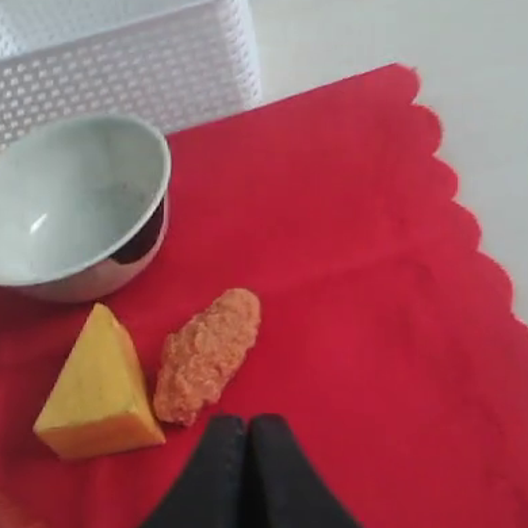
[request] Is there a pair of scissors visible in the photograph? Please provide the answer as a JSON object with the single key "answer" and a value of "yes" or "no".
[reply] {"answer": "no"}
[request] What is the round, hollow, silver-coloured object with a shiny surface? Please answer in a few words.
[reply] A metal bowl
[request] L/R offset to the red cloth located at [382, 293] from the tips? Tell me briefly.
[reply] Should be 70 millimeters right.
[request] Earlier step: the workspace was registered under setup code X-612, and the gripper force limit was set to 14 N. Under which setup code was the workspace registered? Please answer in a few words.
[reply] Setup code X-612
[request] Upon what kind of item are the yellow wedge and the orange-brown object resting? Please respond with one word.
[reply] Cloth
